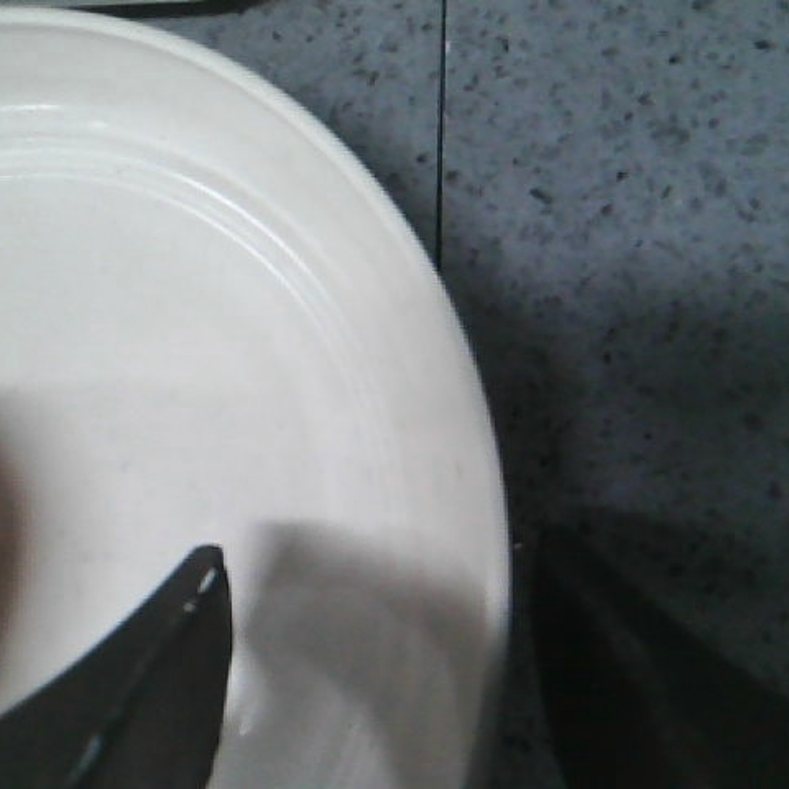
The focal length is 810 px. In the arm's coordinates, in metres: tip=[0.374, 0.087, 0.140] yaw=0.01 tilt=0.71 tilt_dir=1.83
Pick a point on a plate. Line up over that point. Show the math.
Plate: pixel (155, 329)
Going straight down, the gripper lands at: (402, 599)
Offset right in the picture ≈ -0.047 m
Offset up in the picture ≈ 0.051 m
Picture right, in the arm's axes = (cos(yaw), sin(yaw)) = (cos(0.01), sin(0.01)) = (1.000, 0.010)
Picture up, in the arm's axes = (-sin(yaw), cos(yaw)) = (-0.010, 1.000)
Move = offset right × picture right + offset up × picture up = -0.047 × (1.000, 0.010) + 0.051 × (-0.010, 1.000) = (-0.048, 0.051) m
Target = tip + move = (0.374, 0.087) + (-0.048, 0.051) = (0.326, 0.138) m
Length of the move = √((-0.048)² + 0.051²) = 0.070 m
Lined up to begin with (within 0.02 m)? 0.070 ≥ 0.02, so no
